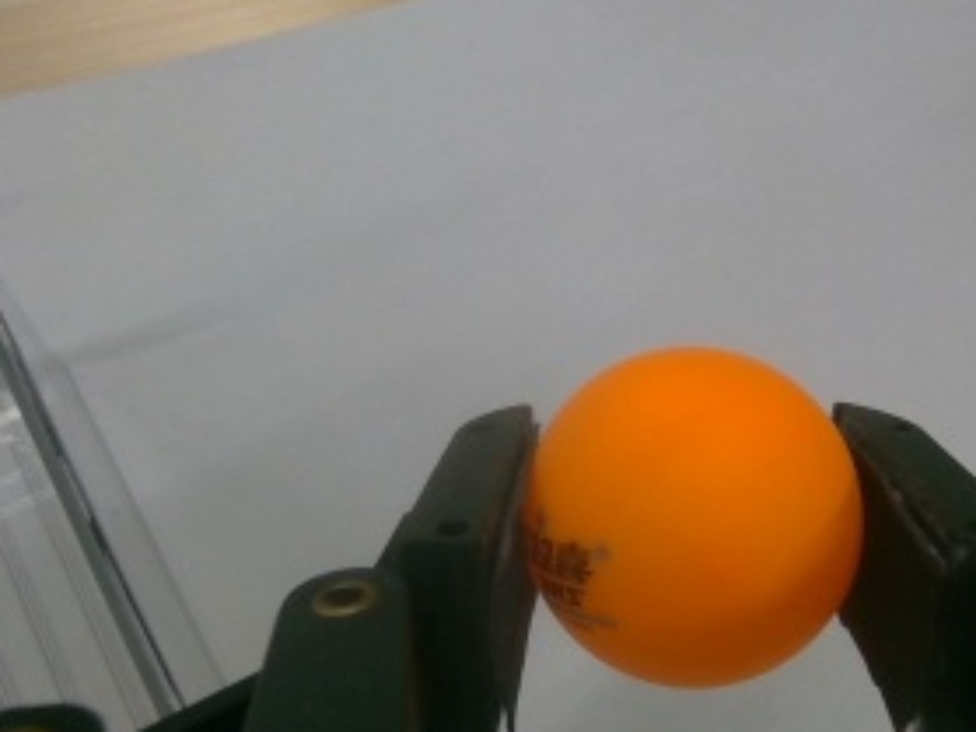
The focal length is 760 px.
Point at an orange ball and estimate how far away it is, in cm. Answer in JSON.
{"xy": [694, 499], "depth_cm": 6.2}
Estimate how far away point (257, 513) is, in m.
0.19
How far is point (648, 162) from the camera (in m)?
0.29
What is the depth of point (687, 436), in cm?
6.4
